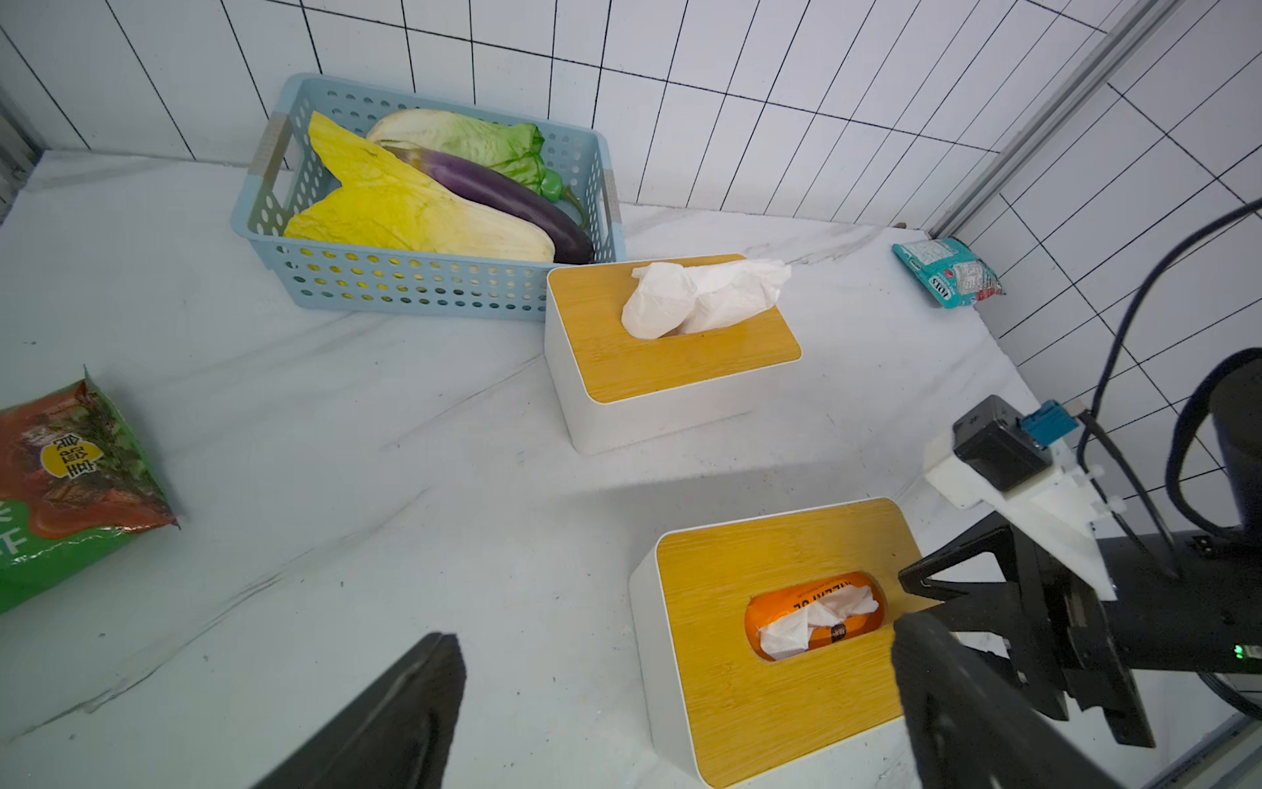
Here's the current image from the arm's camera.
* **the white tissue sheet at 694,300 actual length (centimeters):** 11.9
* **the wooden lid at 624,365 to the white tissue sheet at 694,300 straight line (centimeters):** 7.1
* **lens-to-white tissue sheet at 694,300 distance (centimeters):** 33.5
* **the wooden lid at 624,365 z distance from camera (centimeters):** 34.5
